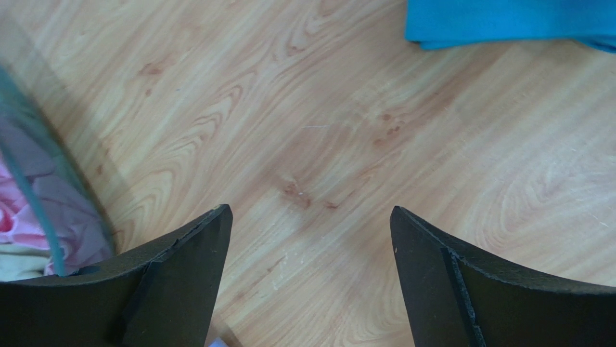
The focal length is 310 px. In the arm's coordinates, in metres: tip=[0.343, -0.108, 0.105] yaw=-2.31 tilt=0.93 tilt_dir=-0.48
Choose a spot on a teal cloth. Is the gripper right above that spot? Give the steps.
Teal cloth: pixel (448, 23)
Going straight down, the gripper lands at: (351, 203)
Offset right in the picture ≈ 0.066 m
Offset up in the picture ≈ 0.122 m
Picture right, in the arm's axes = (cos(yaw), sin(yaw)) = (cos(-2.31), sin(-2.31)) = (-0.674, -0.739)
Picture up, in the arm's axes = (-sin(yaw), cos(yaw)) = (0.739, -0.674)
Move = offset right × picture right + offset up × picture up = 0.066 × (-0.674, -0.739) + 0.122 × (0.739, -0.674) = (0.046, -0.131) m
New position = tip + move = (0.343, -0.108) + (0.046, -0.131) = (0.389, -0.239) m
Distance to move = √(0.046² + (-0.131)²) = 0.139 m
Lined up (within 0.02 m)? 0.139 ≥ 0.02, so no
